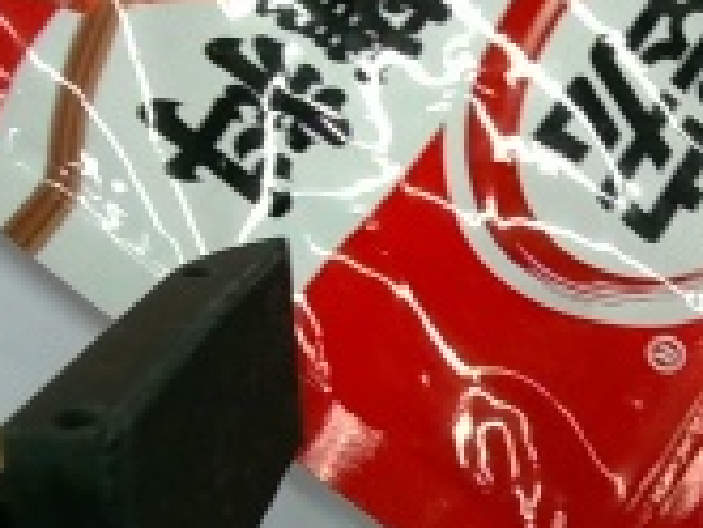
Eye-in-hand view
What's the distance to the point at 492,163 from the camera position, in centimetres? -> 13.4
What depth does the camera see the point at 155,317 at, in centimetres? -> 8.2
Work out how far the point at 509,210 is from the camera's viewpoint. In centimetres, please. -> 13.1
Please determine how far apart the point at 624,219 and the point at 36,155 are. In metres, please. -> 0.087
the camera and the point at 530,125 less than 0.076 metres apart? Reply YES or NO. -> NO
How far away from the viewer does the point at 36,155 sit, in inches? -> 5.9
